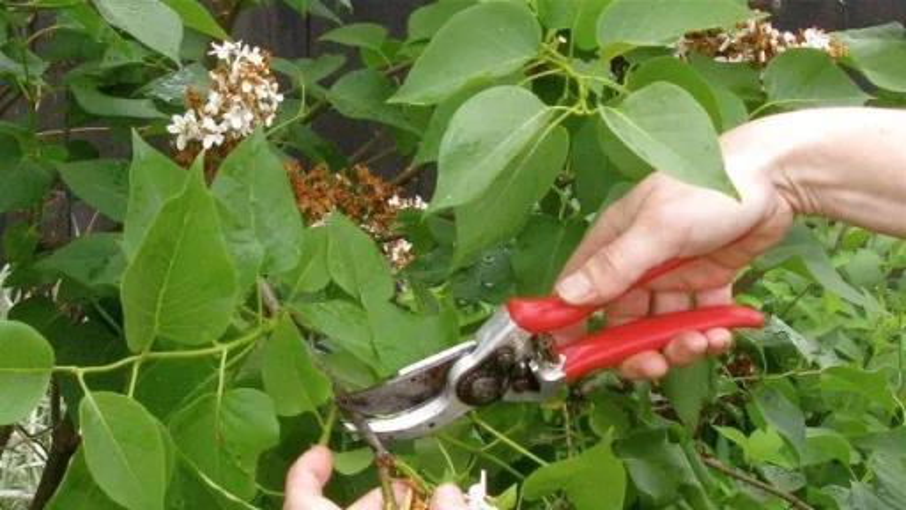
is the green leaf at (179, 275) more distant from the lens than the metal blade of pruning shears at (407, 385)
No
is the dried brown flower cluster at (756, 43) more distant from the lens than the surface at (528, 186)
Yes
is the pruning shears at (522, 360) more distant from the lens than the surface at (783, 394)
No
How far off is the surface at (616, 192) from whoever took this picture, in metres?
Approx. 1.287 m
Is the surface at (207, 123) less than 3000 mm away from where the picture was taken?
Yes
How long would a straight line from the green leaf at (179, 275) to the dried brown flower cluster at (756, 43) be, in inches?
Approx. 19.2 in
